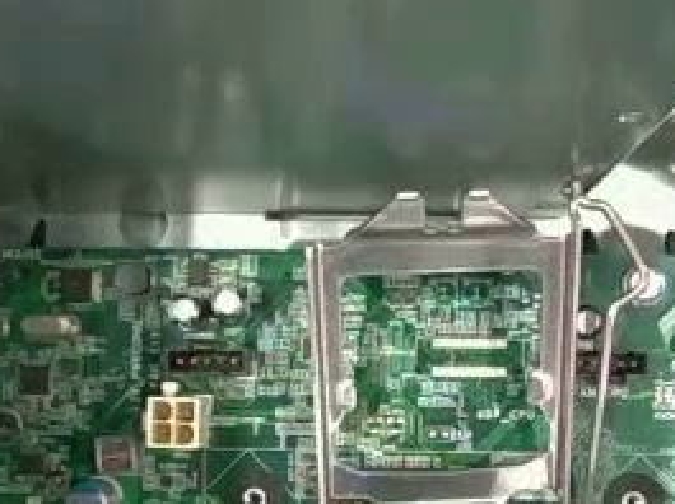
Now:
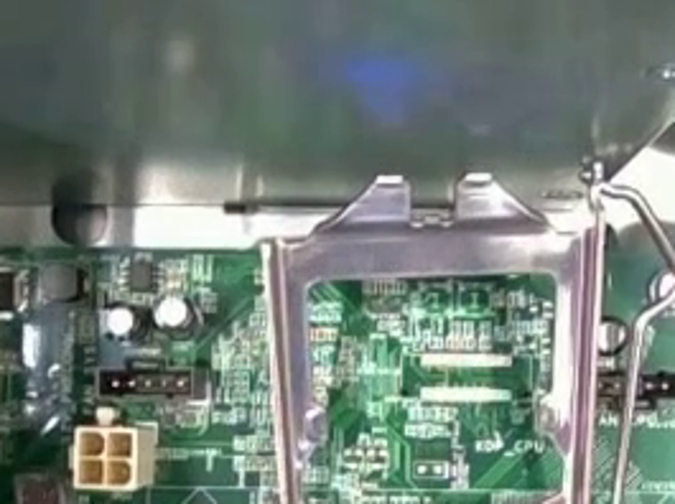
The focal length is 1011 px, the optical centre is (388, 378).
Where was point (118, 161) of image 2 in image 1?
[176, 177]
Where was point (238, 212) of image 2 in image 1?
[277, 219]
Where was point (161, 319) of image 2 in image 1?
[218, 308]
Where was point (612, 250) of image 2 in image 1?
[590, 252]
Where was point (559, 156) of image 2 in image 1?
[544, 175]
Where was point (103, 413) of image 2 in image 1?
[167, 386]
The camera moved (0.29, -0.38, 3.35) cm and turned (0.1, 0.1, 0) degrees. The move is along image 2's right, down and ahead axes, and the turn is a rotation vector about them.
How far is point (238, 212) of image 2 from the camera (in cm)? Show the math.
In image 1: (277, 219)
Lens distortion: small
Without the rotation = (277, 219) rotated by (-0.1, -0.1, 0) degrees = (275, 221)
Shift in x = 275 − 238 = 37 px
Pixels from centre = 275 − 388 = -113 px
Depth = (focal length × move right − pixels from centre × move ahead) / shift = (1011 × 0.29 − (-113) × 3.35) / 37 = (293.19 − (-378.55)) / 37 = 671.74 / 37 = 18.2 cm
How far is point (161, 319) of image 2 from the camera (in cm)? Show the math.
In image 1: (218, 308)
Lens distortion: small
Without the rotation = (218, 308) rotated by (-0.1, -0.1, 0) degrees = (216, 310)
Shift in x = 216 − 161 = 55 px
Pixels from centre = 216 − 388 = -172 px
Depth = (focal length × move right − pixels from centre × move ahead) / shift = (1011 × 0.29 − (-172) × 3.35) / 55 = (293.19 − (-576.2)) / 55 = 869.39 / 55 = 15.8 cm
